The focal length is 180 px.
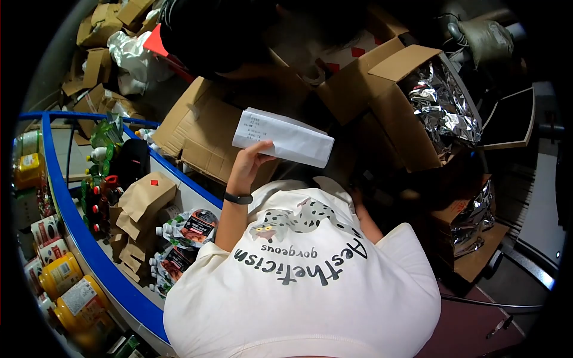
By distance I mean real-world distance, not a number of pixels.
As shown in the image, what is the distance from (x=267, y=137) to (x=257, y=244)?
229 millimetres

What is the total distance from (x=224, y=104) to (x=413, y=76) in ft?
2.685

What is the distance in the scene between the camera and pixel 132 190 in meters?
0.501

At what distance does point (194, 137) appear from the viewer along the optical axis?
72.9cm

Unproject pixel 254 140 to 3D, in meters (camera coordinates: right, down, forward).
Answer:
(-0.079, -0.093, 0.383)

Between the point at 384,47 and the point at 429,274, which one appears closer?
the point at 429,274

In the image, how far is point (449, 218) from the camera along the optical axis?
513mm

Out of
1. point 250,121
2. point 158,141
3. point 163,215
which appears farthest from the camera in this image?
point 158,141

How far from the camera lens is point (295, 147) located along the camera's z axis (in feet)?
1.283

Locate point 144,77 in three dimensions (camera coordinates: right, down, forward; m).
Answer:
(-1.136, -0.827, 0.882)

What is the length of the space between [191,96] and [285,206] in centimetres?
85.8

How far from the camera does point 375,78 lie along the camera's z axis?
0.702 m

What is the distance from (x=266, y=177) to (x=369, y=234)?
0.455 metres

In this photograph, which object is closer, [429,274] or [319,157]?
[429,274]

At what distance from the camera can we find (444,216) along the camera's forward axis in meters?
0.550

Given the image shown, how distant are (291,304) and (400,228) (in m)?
0.297

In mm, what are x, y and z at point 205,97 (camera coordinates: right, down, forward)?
(-431, -435, 777)

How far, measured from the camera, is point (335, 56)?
2.733ft

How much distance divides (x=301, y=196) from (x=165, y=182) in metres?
0.585

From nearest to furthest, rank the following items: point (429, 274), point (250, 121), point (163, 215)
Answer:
point (429, 274), point (250, 121), point (163, 215)

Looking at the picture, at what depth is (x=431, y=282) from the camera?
0.605 feet

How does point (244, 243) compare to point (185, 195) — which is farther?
point (185, 195)

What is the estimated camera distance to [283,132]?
1.259ft
